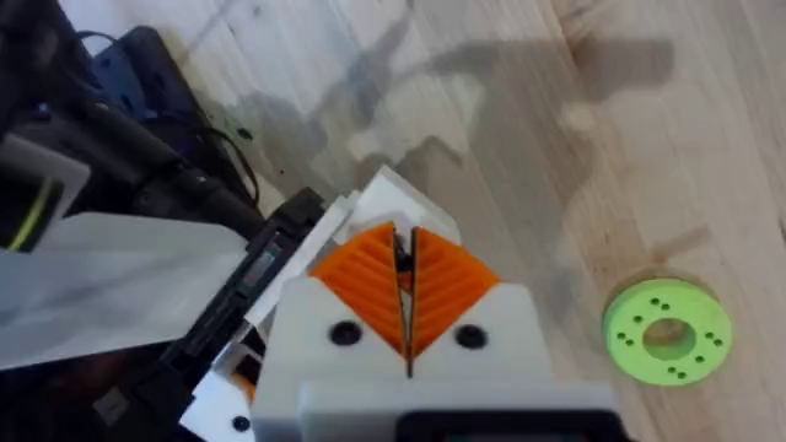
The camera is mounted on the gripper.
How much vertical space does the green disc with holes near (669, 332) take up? 2.1 centimetres
